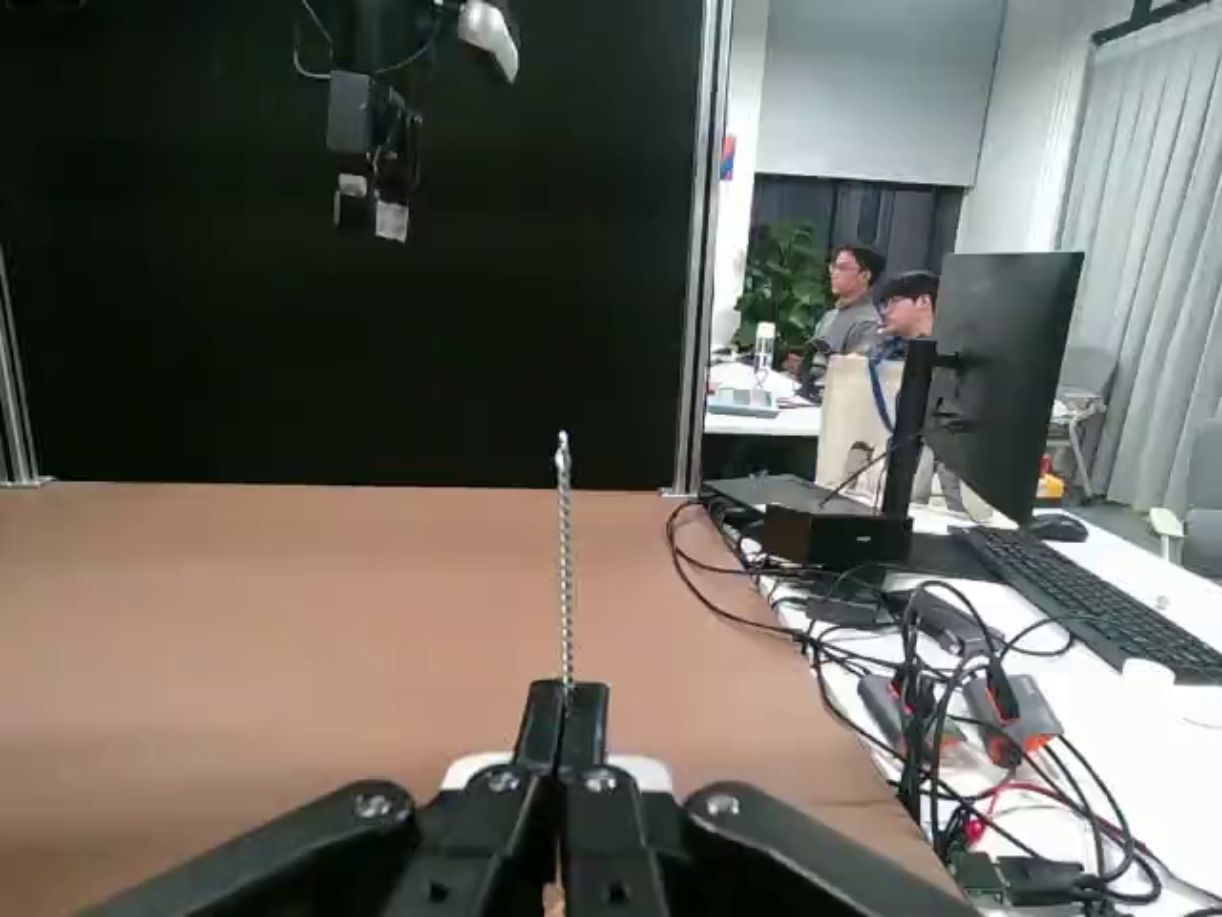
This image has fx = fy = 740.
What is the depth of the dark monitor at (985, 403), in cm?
96.6
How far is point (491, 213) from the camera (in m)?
1.22
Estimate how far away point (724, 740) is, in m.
0.65
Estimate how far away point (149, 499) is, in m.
1.18
